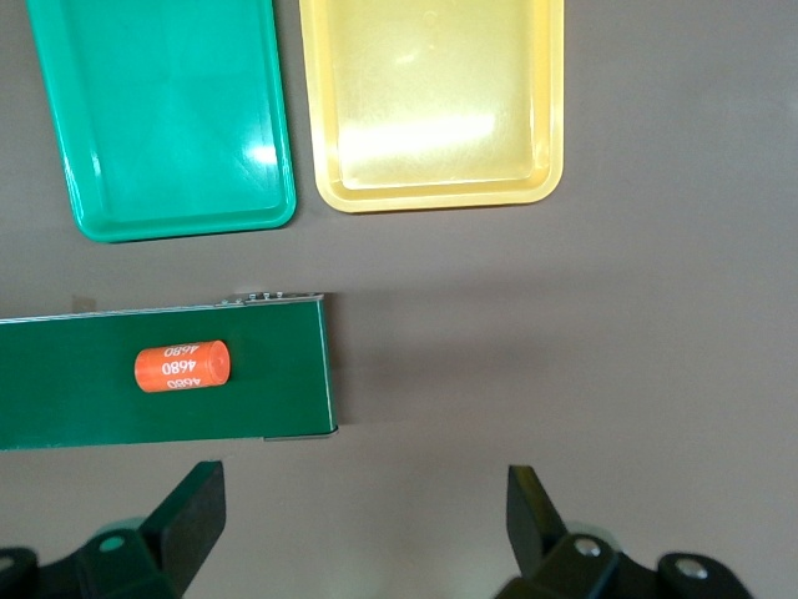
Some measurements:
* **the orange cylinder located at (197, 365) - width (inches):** 1.8
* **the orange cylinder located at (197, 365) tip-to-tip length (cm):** 9.7
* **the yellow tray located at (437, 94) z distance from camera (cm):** 52.5
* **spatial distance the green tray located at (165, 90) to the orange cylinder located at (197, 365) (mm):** 307
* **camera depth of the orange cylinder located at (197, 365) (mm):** 491
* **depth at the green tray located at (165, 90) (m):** 0.532
